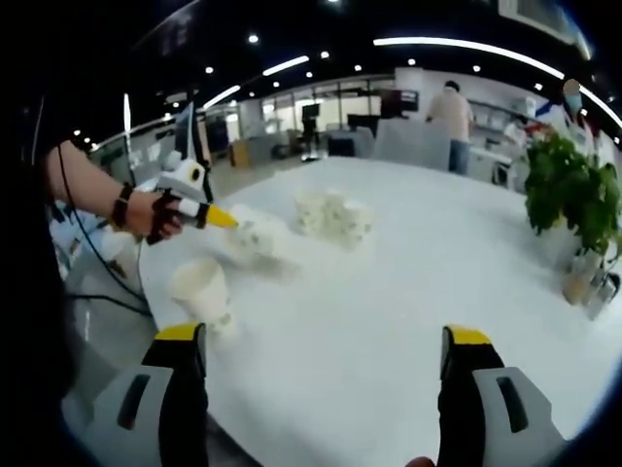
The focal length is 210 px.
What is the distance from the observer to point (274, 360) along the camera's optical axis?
214 millimetres

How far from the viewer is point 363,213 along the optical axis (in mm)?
368

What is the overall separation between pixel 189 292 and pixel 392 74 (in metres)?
5.836

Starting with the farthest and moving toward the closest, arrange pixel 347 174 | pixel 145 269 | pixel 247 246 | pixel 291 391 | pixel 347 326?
pixel 347 174
pixel 145 269
pixel 247 246
pixel 347 326
pixel 291 391

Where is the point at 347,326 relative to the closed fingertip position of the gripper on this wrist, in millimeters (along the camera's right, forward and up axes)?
(23, 125, -62)

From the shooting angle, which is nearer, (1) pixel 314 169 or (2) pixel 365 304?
(2) pixel 365 304

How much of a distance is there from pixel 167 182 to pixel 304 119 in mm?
5084

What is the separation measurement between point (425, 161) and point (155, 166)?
6.523 metres

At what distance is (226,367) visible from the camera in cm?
20.0

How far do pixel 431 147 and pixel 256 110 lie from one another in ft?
18.832

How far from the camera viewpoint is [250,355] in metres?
0.218

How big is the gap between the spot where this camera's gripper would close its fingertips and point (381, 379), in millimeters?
129

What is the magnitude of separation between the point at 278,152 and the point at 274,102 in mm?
1604

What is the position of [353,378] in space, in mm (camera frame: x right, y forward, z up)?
(35, 188, -157)

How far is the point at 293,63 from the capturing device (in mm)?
3395

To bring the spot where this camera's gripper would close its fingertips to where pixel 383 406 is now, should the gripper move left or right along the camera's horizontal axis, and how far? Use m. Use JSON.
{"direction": "right", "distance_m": 0.053}

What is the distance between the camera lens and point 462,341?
75 millimetres

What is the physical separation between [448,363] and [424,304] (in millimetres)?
221

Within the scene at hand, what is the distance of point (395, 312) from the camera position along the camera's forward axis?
0.862 ft

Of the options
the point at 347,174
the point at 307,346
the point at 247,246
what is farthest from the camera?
the point at 347,174

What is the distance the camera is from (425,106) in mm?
3589

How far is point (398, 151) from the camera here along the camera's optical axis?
1.036m

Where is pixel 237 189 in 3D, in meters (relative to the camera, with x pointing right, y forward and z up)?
(-1.633, 3.720, 0.931)

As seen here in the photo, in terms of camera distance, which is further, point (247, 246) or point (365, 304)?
point (247, 246)

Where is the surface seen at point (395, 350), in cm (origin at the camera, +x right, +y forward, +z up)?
(8.9, 21.2, -13.8)

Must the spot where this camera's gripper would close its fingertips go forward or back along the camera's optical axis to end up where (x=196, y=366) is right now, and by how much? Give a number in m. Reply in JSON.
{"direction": "back", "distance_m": 0.062}
